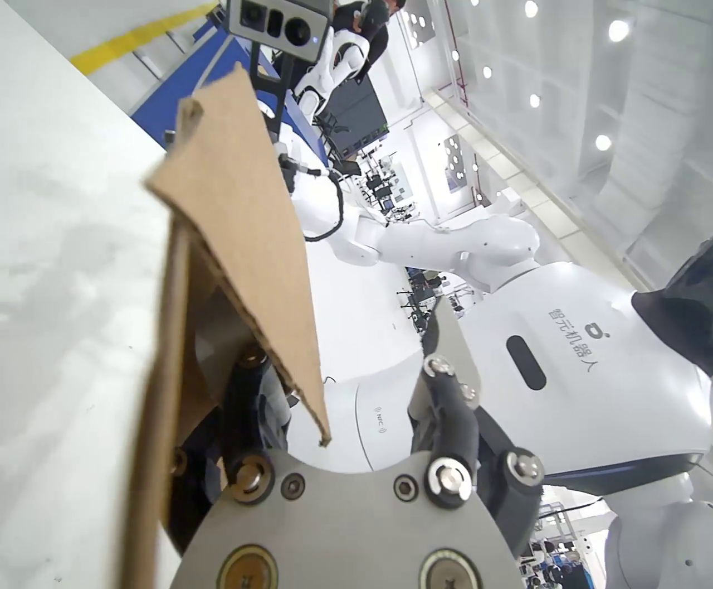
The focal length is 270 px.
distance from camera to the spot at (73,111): 0.343 meters
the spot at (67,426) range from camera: 0.235 meters
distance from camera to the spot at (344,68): 1.819 meters
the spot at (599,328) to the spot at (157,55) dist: 2.812 meters
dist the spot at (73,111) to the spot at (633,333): 0.787 meters
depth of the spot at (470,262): 0.530 meters
